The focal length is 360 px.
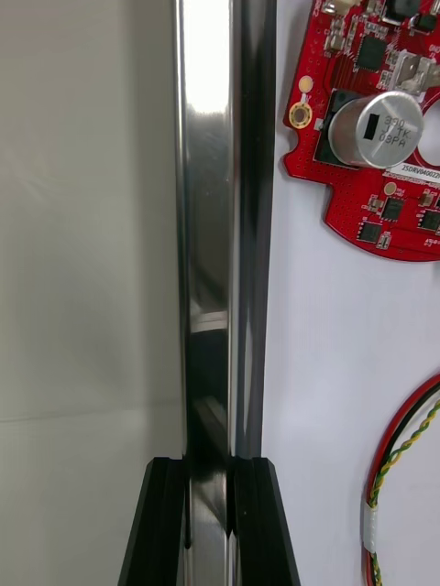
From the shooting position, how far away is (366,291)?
0.121 m

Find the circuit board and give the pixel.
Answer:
[371, 137]

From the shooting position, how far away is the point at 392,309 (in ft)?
0.408

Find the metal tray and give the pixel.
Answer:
(207,184)

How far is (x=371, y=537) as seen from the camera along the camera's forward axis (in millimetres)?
153
